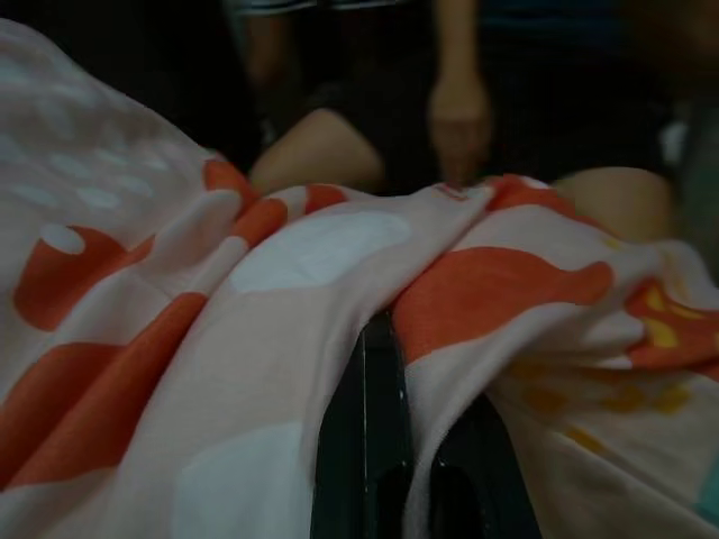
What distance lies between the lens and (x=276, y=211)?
176 millimetres

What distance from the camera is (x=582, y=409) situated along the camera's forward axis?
100mm

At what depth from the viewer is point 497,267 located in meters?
0.105

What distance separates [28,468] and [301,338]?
2.33 inches

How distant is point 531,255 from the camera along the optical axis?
111mm

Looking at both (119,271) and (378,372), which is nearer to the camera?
(378,372)

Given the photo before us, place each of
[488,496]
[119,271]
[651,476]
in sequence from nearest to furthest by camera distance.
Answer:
[488,496] → [651,476] → [119,271]

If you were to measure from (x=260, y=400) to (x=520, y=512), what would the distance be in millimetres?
51

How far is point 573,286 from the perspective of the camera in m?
0.101

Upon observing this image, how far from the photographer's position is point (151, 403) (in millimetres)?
96

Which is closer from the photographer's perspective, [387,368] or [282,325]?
[387,368]

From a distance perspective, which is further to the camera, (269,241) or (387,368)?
(269,241)

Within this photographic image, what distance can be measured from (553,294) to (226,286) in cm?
8.2

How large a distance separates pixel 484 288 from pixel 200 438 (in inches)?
2.56

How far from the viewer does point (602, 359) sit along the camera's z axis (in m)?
0.103

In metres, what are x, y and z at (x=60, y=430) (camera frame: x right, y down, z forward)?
(-0.063, 0.035, 0.095)

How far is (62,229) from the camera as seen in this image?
142 mm

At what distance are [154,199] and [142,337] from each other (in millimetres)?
74

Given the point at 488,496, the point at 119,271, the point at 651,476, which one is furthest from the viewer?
the point at 119,271

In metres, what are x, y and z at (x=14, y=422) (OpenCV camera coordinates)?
(-0.073, 0.033, 0.095)

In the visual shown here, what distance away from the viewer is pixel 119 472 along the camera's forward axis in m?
0.089

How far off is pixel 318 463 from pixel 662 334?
9.1 cm

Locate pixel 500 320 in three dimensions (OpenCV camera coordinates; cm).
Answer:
(2.7, 1.1, 8.9)
